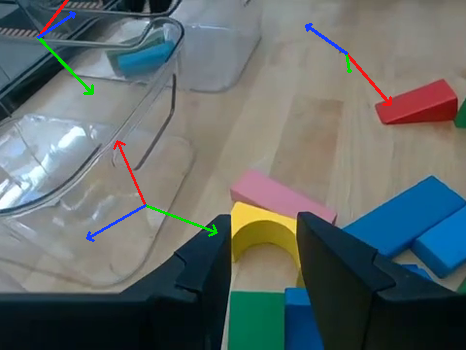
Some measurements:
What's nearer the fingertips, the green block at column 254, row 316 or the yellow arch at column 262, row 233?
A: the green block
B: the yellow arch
A: the green block

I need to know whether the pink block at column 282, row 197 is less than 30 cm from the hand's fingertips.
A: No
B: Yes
B: Yes

